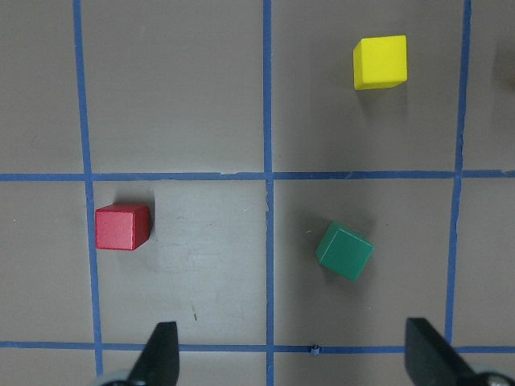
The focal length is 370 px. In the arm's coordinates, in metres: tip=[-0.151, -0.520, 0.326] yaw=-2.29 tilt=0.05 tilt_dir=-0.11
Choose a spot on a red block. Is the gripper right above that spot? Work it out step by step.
Red block: pixel (122, 224)
Spot straight below the gripper: (278, 219)
Offset right in the image ~ -0.187 m
Offset up in the image ~ 0.005 m
Image right, in the arm's axes = (cos(yaw), sin(yaw)) = (cos(-2.29), sin(-2.29)) = (-0.659, -0.752)
Image up, in the arm's axes = (-sin(yaw), cos(yaw)) = (0.752, -0.659)
Move = offset right * image right + offset up * image up = -0.187 * (-0.659, -0.752) + 0.005 * (0.752, -0.659) = (0.127, 0.137) m
Target = tip + move = (-0.151, -0.520) + (0.127, 0.137) = (-0.024, -0.383) m
Distance to move = sqrt(0.127**2 + 0.137**2) = 0.187 m
Lined up (within 0.02 m)? 0.187 >= 0.02, so no
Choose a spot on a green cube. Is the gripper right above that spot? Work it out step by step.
Green cube: pixel (344, 252)
Spot straight below the gripper: (278, 219)
Offset right in the image ~ 0.076 m
Offset up in the image ~ -0.034 m
Image right, in the arm's axes = (cos(yaw), sin(yaw)) = (cos(-2.29), sin(-2.29)) = (-0.659, -0.752)
Image up, in the arm's axes = (-sin(yaw), cos(yaw)) = (0.752, -0.659)
Move = offset right * image right + offset up * image up = 0.076 * (-0.659, -0.752) + (-0.034) * (0.752, -0.659) = (-0.076, -0.035) m
Target = tip + move = (-0.151, -0.520) + (-0.076, -0.035) = (-0.227, -0.555) m
Distance to move = sqrt((-0.076)**2 + (-0.035)**2) = 0.084 m
Lined up (within 0.02 m)? 0.084 >= 0.02, so no
